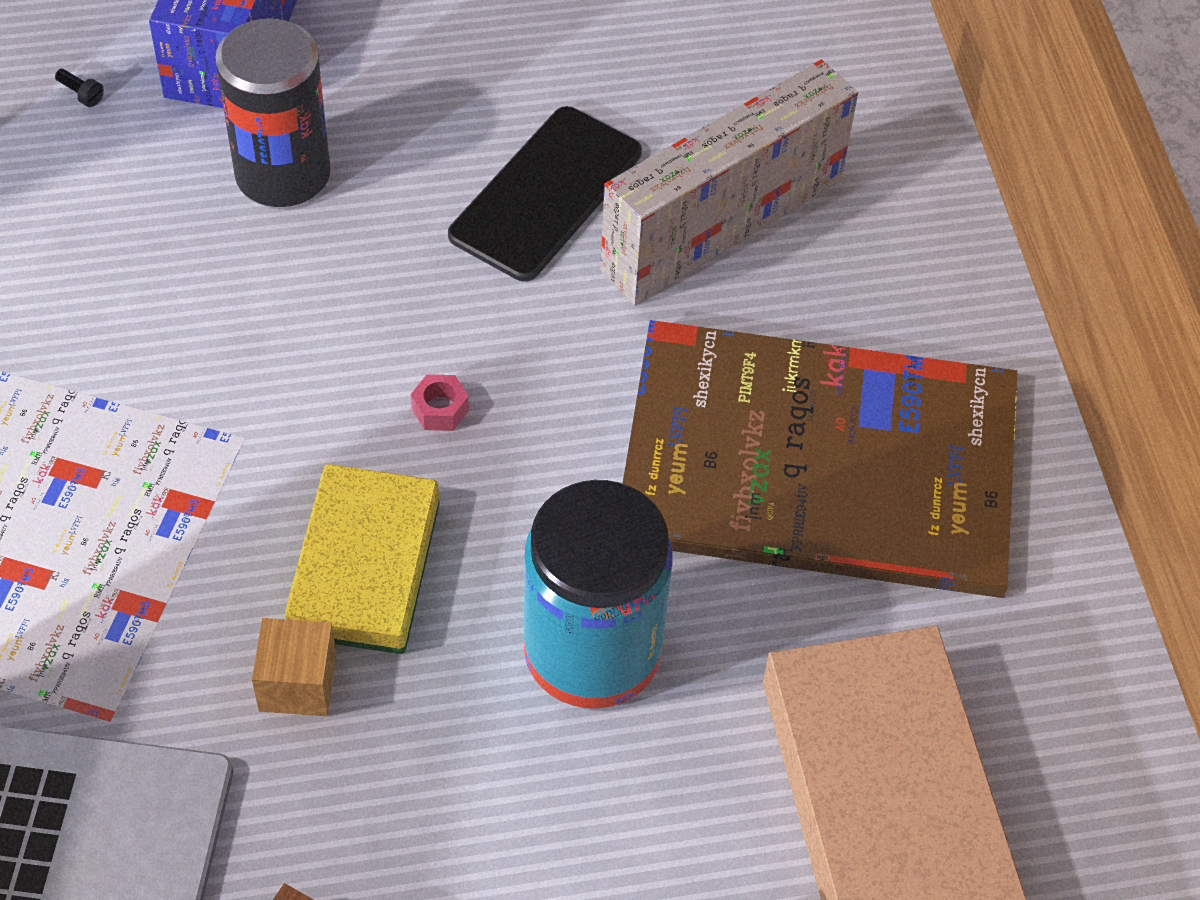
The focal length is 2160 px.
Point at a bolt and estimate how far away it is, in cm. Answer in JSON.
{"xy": [84, 89], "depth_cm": 151.1}
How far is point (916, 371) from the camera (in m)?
1.41
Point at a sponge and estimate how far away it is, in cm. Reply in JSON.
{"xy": [365, 556], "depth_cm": 130.0}
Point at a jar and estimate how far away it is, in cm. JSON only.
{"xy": [596, 593], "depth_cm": 116.7}
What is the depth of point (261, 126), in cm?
140.7
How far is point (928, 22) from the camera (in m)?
1.60
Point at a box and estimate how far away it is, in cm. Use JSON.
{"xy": [726, 181], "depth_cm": 140.5}
